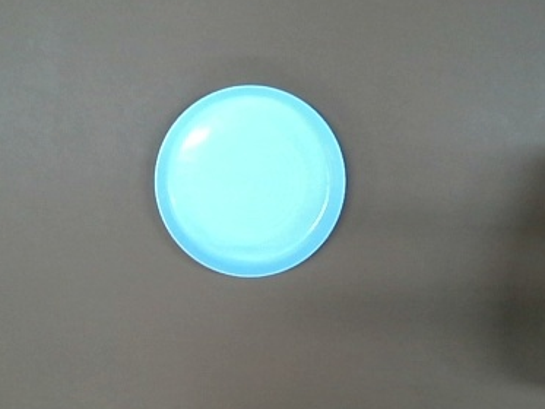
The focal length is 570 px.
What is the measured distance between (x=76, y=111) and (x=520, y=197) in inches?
17.90

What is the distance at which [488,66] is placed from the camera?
0.574 meters

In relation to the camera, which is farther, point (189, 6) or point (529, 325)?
point (529, 325)

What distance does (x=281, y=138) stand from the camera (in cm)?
56.6

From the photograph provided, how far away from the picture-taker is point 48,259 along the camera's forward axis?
1.884 ft

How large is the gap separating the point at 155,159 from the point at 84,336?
20.2 centimetres

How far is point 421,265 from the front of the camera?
23.16 inches

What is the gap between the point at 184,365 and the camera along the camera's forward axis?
589 millimetres

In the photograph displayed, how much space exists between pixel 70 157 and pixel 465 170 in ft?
1.301

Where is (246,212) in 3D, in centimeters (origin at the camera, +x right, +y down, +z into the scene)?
(-2.7, 0.9, 57.2)

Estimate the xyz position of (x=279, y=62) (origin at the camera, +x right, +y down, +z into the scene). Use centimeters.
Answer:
(0.7, -13.7, 56.6)

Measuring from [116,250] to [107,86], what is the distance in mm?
163

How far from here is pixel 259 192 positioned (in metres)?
0.571

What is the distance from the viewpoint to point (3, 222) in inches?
22.42

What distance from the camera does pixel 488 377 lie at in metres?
0.601

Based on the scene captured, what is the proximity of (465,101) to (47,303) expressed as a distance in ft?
1.549

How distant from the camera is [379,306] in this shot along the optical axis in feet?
1.937

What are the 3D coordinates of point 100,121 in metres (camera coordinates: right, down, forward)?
(-0.171, -0.081, 0.564)

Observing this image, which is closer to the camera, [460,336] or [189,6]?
[189,6]

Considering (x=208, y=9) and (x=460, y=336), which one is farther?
(x=460, y=336)

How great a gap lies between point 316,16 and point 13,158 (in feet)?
1.082
